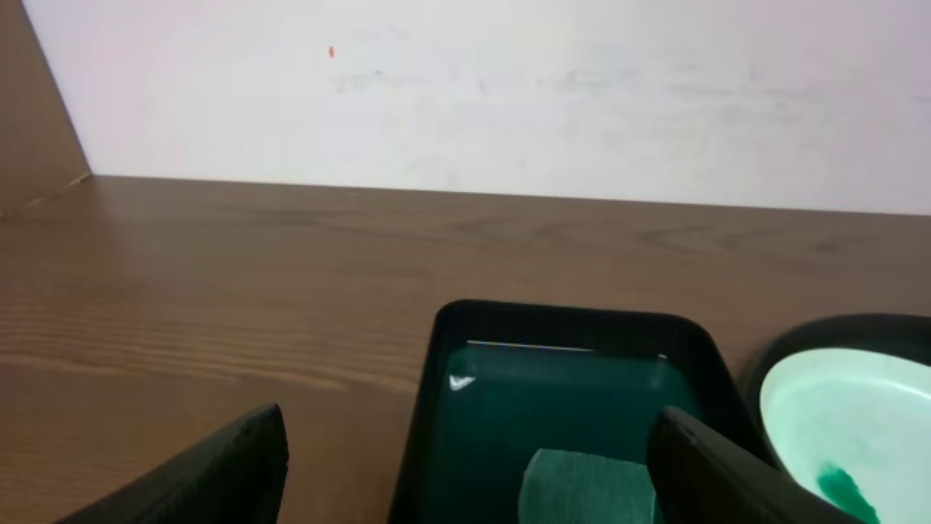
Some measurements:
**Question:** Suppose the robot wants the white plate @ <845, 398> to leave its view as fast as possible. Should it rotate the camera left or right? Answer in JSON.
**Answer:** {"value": "left"}

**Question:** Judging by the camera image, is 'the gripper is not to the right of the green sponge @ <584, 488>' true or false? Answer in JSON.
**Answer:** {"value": "true"}

